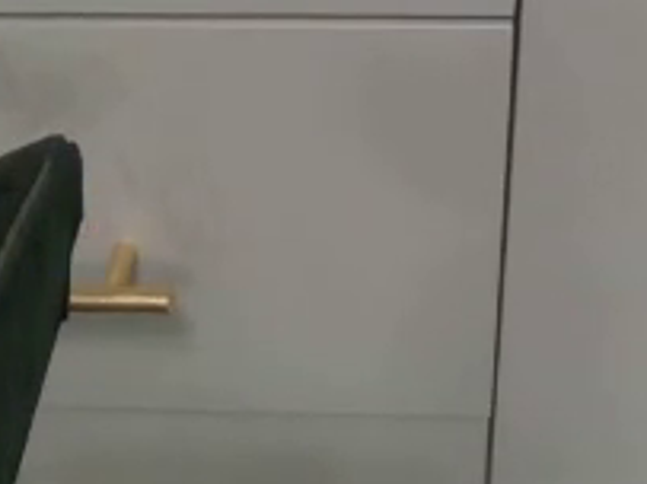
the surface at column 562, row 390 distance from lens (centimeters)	49.6
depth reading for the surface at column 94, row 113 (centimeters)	38.4
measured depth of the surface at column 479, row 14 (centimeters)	33.9
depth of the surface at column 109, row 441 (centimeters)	55.0
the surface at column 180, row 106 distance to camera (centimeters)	38.0
